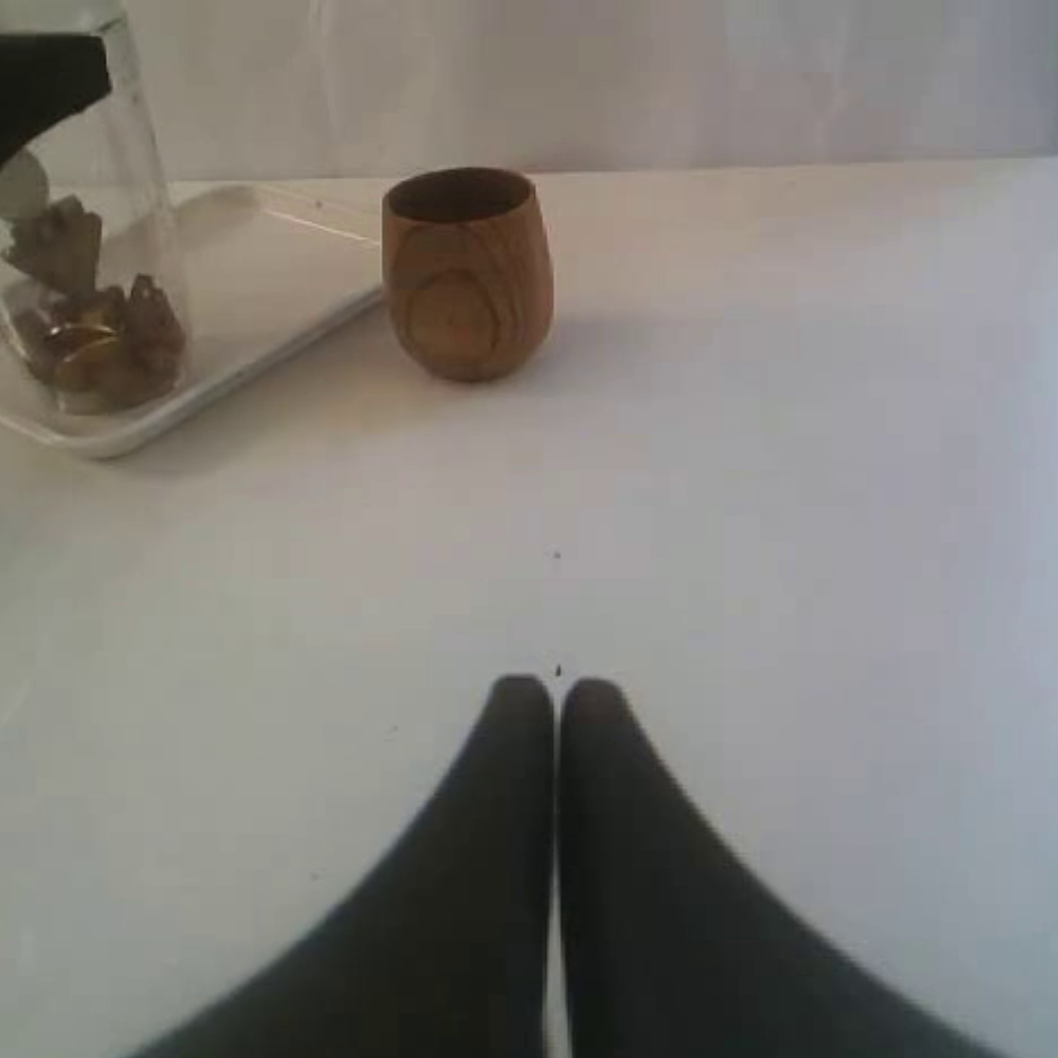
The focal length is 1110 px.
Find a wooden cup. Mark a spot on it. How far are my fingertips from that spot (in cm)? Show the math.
Where the fingertips would meet: pixel (554, 809), depth ~ 12.0 cm
Wooden cup: pixel (469, 272), depth ~ 44.2 cm
Forward = object depth - fingertip depth = 44.2 - 12.0 = 32.2 cm
Right of the fingertips ~ -3.0 cm
Down from the fingertips ~ -12.3 cm
Distance = sqrt(forward**2 + right**2 + down**2) = sqrt(32.2**2 + (-3.0)**2 + (-12.3)**2) = 34.6 cm
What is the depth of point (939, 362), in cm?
47.1
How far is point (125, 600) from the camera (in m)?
0.376
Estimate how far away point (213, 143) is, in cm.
69.4
